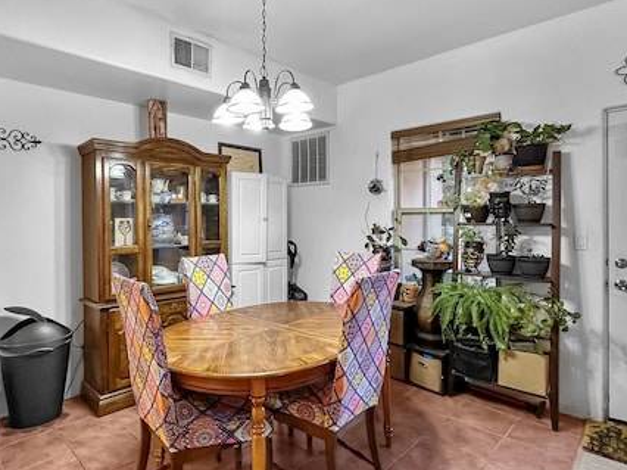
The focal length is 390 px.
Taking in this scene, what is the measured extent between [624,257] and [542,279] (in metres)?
0.51

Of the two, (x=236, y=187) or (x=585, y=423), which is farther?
(x=236, y=187)

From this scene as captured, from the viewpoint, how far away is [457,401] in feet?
10.4

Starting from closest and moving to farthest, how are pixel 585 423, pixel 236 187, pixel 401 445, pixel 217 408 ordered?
pixel 217 408, pixel 401 445, pixel 585 423, pixel 236 187

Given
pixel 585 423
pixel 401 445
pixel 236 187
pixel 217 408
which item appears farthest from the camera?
pixel 236 187

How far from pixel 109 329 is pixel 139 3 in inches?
88.2

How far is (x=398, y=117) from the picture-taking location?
382 cm

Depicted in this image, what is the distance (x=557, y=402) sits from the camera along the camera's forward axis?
2848 millimetres

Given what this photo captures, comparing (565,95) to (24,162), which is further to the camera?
(565,95)

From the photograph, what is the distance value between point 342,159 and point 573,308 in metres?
2.29

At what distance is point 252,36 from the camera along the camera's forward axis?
2.95 meters

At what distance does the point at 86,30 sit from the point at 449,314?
3085 mm

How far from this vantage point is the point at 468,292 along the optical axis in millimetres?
2980

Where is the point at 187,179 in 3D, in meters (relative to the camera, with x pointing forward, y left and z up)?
(3.17, 1.08, 0.48)

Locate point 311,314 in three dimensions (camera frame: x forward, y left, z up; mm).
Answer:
(2489, 37, -495)

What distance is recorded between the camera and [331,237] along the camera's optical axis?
431 cm

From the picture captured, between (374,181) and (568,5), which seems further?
(374,181)

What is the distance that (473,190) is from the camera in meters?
3.21

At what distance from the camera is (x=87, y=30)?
2.21 metres

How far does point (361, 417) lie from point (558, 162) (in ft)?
7.13

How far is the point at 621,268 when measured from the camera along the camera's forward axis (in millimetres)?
2997

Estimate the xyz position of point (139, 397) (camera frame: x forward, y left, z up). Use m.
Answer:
(1.65, 0.78, -0.72)

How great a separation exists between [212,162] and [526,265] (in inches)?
99.0
